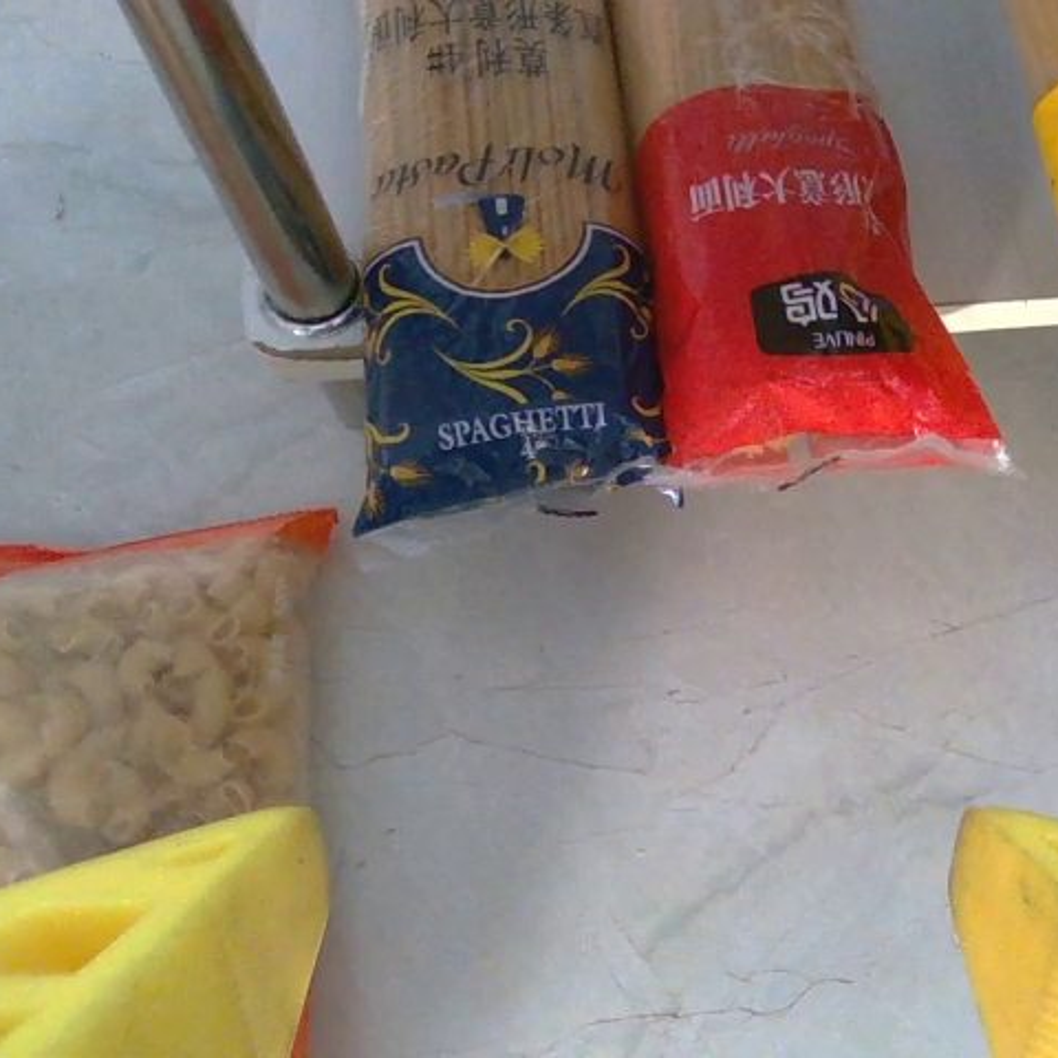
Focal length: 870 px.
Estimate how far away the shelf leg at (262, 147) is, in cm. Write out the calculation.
True span ≈ 2.1 cm
Opposite edges: (207, 176), (294, 132)
Apparent span = sqrt((294 - 207)^2 + (176 - 132)^2) = 97 px
Distance = focal length * true span / apparent span = 870 * 2.1 / 97 = 18.8 cm
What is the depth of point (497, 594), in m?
0.283
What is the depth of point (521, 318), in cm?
21.0
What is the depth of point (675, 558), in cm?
29.0
